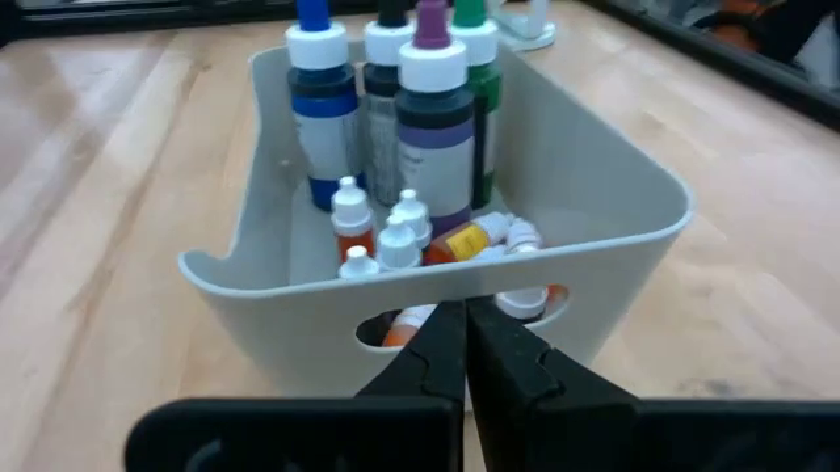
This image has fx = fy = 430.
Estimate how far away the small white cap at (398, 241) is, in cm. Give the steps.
Actual span ≈ 1.4 cm
Edge pixels: (377, 245), (415, 239)
Span in the image = √((415 - 377)² + (245 - 239)²) = 38 px
Distance = focal length · actual span / span in the image = 430 · 1.4 / 38 = 15.8 cm
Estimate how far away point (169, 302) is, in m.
0.208
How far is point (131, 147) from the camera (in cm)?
32.3
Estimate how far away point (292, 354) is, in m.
0.110
